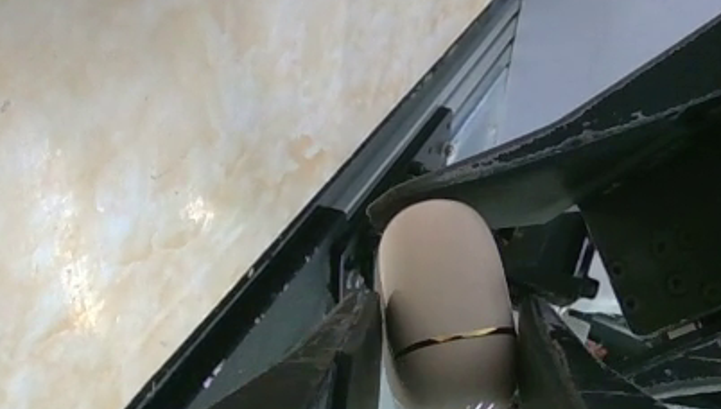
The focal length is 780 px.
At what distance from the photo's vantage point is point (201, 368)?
15.18 inches

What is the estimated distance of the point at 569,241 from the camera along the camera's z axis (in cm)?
48.4

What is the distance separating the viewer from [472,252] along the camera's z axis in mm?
140

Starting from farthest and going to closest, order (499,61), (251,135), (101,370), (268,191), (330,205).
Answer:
(499,61)
(330,205)
(268,191)
(251,135)
(101,370)

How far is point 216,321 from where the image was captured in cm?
38.7

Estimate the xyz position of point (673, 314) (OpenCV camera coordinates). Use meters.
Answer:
(0.075, 0.026, 0.177)

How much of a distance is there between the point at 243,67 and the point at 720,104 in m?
0.212

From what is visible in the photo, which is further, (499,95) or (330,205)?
(499,95)

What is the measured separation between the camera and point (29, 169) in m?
0.235

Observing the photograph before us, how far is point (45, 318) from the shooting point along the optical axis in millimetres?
263

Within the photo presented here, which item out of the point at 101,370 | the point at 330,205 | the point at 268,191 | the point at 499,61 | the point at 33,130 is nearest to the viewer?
the point at 33,130

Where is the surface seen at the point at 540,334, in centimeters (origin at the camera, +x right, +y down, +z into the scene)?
(2.8, 2.0, 11.6)

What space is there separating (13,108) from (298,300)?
0.853 ft

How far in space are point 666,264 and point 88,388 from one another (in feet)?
0.712

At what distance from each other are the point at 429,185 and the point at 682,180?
65mm

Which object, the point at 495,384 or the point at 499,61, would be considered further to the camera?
the point at 499,61

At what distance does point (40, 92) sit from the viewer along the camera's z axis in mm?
230

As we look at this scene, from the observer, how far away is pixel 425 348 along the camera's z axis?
5.21 inches

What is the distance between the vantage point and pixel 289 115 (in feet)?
1.257

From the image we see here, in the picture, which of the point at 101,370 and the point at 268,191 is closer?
the point at 101,370

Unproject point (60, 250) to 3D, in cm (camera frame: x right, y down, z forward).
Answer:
(-9.6, 1.5, 26.0)

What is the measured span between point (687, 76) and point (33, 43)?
0.563 feet

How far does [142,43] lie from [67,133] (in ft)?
0.132
